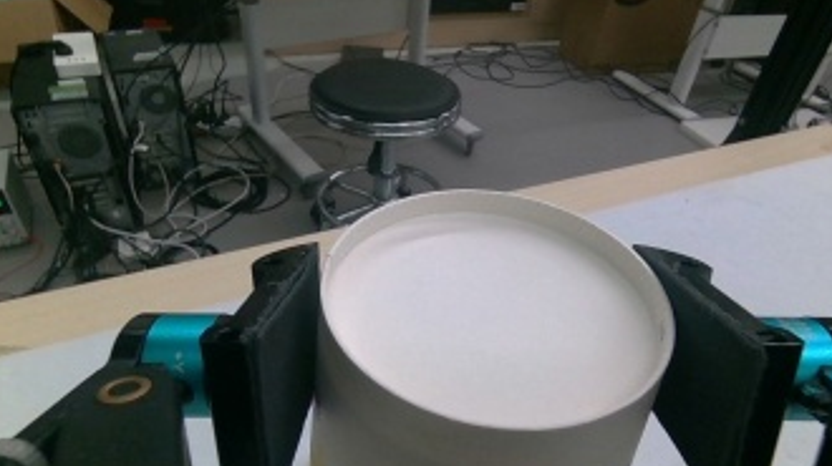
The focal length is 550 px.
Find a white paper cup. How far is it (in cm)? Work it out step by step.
Location: (497, 326)
Opposite edges: (318, 379), (650, 408)
Span in pixels = √((650 − 318)² + (408 − 379)²) = 333 px
True span ≈ 5.1 cm
Distance from the camera = focal length × true span ÷ span in pixels = 550 × 5.1 ÷ 333 = 8.4 cm
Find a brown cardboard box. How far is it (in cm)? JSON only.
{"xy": [631, 16], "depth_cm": 238.0}
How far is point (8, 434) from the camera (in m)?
0.258
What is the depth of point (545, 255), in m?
0.105
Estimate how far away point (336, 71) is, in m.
1.185
